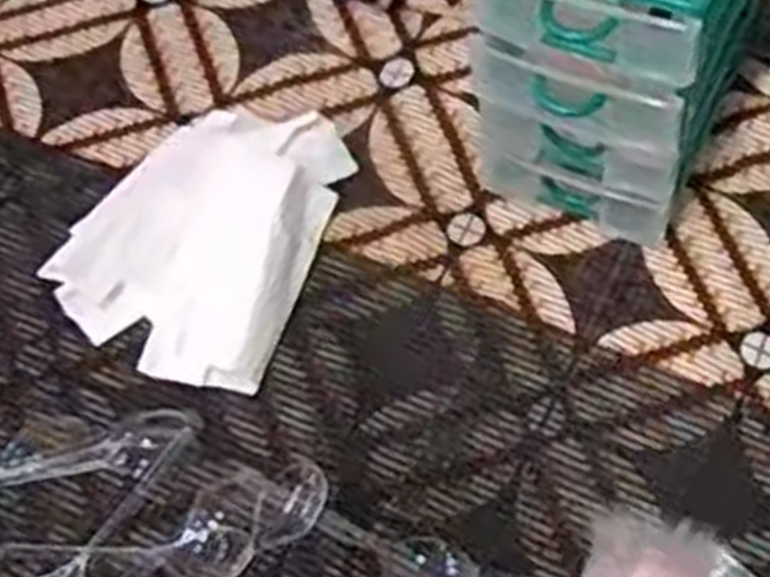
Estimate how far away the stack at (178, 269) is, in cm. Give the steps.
Endpoints: (313, 112), (189, 386)
Actual span ≈ 19.9 cm
Span in pixels = √((313 - 189)² + (386 - 112)²) = 301 px
Focal length ≈ 1200 px
Depth = focal length · actual span / span in pixels = 1200 · 19.9 / 301 = 79.3 cm
